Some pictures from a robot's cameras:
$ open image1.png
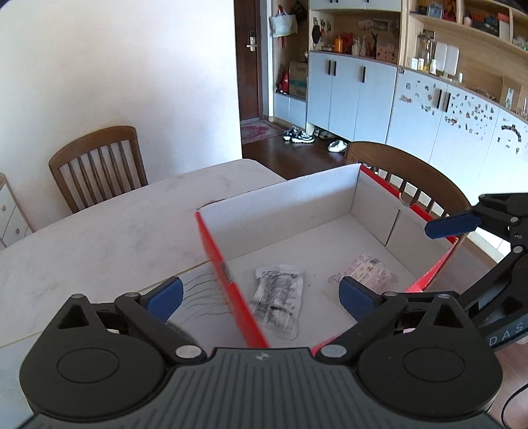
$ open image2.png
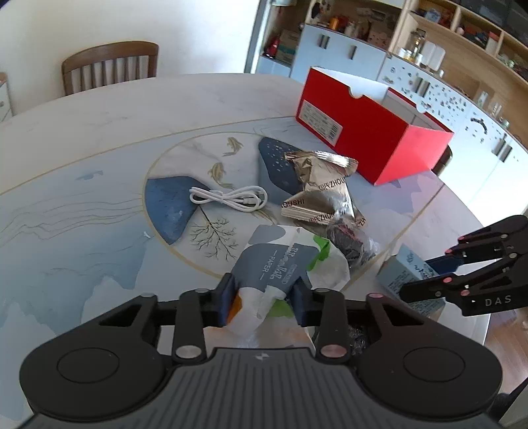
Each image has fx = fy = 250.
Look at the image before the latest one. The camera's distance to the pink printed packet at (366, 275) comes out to 295 millimeters.
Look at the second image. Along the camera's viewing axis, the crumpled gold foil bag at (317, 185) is 242 millimeters out.
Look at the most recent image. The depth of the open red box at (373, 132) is 311 millimeters.
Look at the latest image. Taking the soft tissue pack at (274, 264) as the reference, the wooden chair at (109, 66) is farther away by 668 millimeters.
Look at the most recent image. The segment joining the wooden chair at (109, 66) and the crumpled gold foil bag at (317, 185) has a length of 1139 millimeters.
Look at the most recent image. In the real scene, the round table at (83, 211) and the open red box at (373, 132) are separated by 375 millimeters, point to point.
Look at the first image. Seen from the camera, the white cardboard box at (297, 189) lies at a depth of 358 millimeters.
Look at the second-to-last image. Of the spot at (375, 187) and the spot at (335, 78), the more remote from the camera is the spot at (335, 78).
